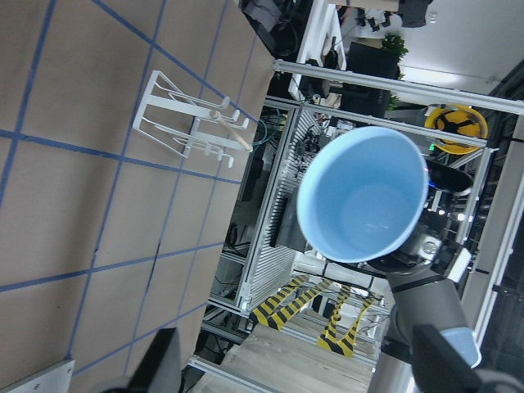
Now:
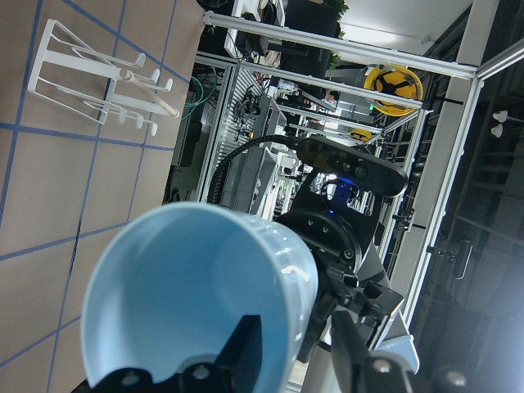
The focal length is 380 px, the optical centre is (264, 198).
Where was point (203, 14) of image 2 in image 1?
[273, 62]
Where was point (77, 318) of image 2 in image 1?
[149, 333]
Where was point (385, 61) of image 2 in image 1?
[447, 101]
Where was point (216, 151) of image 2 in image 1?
[277, 187]
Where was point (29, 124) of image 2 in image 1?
[131, 155]
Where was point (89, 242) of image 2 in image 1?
[164, 263]
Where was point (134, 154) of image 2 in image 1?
[208, 185]
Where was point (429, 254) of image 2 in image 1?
[495, 293]
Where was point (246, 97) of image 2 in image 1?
[307, 137]
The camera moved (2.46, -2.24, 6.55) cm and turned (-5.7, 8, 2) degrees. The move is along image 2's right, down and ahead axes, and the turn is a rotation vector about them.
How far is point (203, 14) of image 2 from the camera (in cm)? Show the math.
In image 1: (273, 62)
Lens distortion: small
With the camera's turn undone = (273, 62) rotated by (5.7, -8, -2) degrees = (213, 17)
Parallax in x = 213 − 203 = 10 px
Pixels from centre = 213 − 264 = -51 px
Depth = (focal length × move right − pixels from centre × move ahead) ÷ parallax = (380 × 2.46 − (-51) × 6.55) ÷ 10 = (934.8 − (-334.05)) ÷ 10 = 1268.85 ÷ 10 = 126.9 cm
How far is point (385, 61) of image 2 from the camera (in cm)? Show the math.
In image 1: (447, 101)
Lens distortion: small
With the camera's turn undone = (447, 101) rotated by (5.7, -8, -2) degrees = (386, 61)
Parallax in x = 386 − 385 = 1 px, too small to triangulate
Depth ≈ 125.5 cm
